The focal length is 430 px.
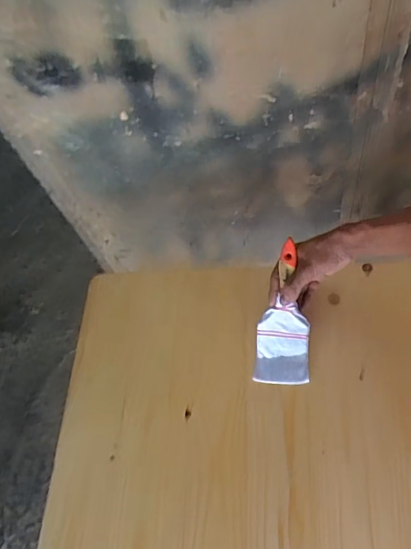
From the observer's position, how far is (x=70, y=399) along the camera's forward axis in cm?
63.4

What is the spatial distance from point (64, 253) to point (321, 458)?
1.318 m

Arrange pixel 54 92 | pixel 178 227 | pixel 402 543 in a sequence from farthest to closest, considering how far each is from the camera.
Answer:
pixel 178 227
pixel 54 92
pixel 402 543

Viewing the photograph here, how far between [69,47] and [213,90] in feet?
0.728

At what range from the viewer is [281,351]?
0.615m

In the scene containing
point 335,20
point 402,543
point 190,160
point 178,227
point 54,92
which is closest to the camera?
point 402,543

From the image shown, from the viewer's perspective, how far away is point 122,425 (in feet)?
2.050

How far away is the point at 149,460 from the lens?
610 mm

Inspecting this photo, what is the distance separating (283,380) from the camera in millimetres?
609

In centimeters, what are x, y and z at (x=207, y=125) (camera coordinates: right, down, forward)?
(1.4, -27.2, 85.2)

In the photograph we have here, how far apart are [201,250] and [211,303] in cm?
52.4

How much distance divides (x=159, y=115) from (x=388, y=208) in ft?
2.092

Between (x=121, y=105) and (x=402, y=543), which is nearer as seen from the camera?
(x=402, y=543)

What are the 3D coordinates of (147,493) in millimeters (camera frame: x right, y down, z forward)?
(-77, 305, 591)

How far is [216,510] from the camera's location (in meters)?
0.579

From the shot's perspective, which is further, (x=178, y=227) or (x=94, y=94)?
(x=178, y=227)

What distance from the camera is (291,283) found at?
59.2cm

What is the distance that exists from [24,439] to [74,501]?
0.957 m

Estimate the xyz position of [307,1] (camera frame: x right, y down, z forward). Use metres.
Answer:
(0.158, -0.399, 0.668)

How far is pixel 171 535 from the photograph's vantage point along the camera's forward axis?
56.0cm

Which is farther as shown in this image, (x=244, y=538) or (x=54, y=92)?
(x=54, y=92)

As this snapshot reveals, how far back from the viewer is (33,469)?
134.8 cm

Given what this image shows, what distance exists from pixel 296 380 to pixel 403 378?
6.68 inches
